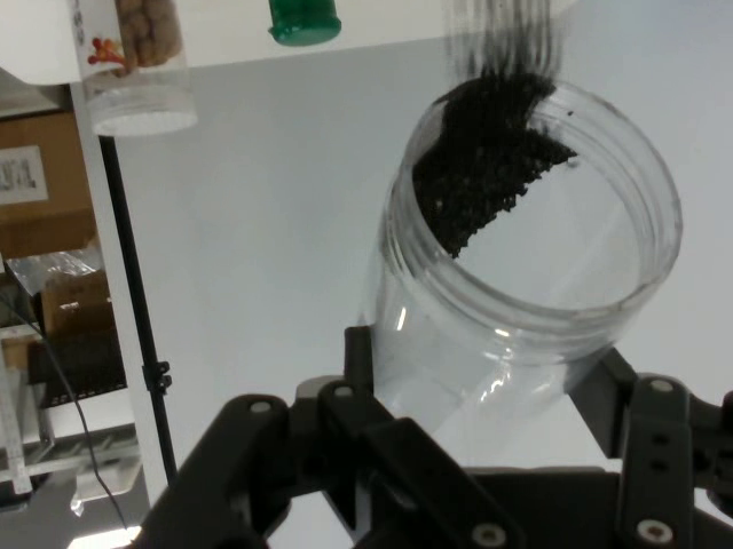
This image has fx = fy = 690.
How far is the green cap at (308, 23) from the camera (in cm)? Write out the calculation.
Real size ≈ 3.4 cm
Endpoints: (273, 23), (340, 23)
Size in the image = 340 − 273 = 67 px
Distance from the camera = focal length × real size / size in the image = 690 × 3.4 / 67 = 35.0 cm
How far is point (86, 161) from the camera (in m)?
1.100
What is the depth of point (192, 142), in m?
1.038
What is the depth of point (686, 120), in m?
0.998
